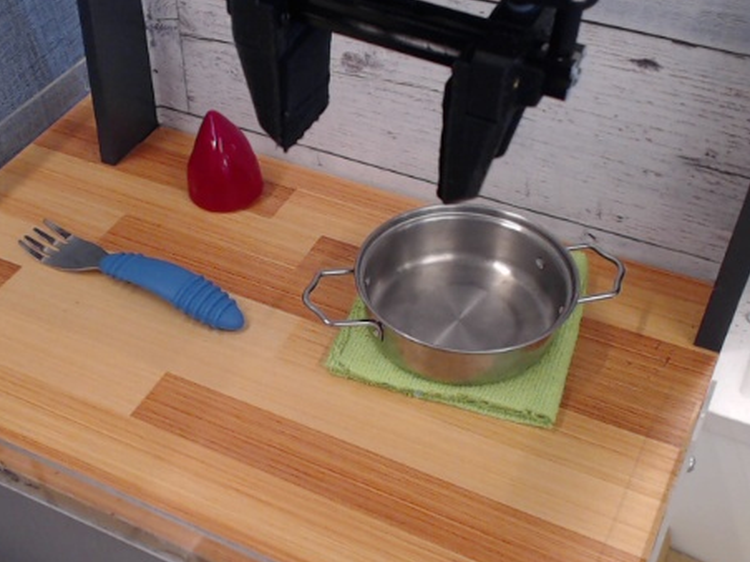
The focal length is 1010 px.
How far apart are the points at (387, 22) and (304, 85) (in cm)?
4.2
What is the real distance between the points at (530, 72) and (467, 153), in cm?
2.6
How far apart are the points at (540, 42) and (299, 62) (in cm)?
7.0
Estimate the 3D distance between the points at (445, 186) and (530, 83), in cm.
3.8
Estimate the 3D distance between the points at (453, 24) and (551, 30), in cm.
2.6
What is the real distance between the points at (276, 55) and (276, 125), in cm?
2.5
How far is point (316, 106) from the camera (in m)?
0.30
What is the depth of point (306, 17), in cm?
26.4
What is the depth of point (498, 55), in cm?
23.3
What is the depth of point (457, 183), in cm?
26.6
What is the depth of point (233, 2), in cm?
26.0
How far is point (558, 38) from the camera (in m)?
0.23
